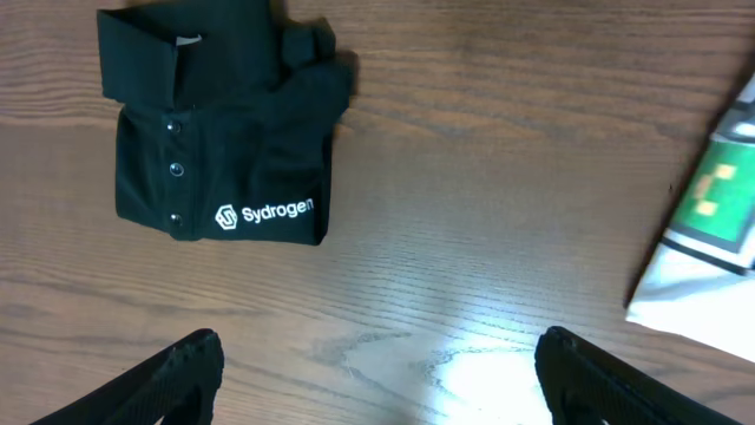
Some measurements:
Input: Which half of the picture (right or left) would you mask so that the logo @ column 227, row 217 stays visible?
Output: right
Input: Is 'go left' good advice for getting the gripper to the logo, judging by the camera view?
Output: yes
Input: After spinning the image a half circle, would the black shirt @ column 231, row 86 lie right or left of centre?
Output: right
